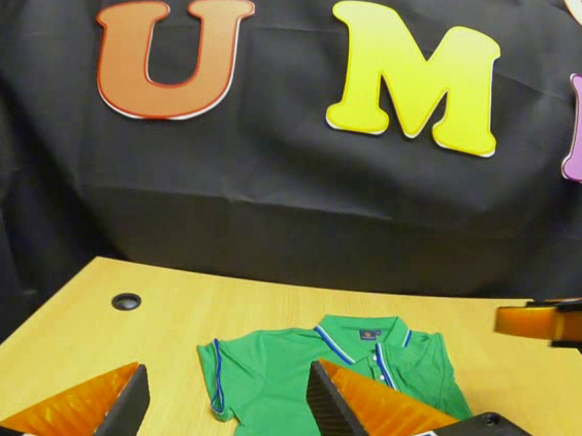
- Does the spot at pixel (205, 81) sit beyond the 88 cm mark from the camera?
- nope
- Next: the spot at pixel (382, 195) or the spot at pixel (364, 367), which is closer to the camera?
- the spot at pixel (364, 367)
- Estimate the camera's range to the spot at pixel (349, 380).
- 12.4 cm
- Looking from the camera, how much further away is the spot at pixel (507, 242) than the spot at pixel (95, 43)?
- 12.4 cm
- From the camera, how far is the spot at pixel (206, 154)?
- 56.4 cm
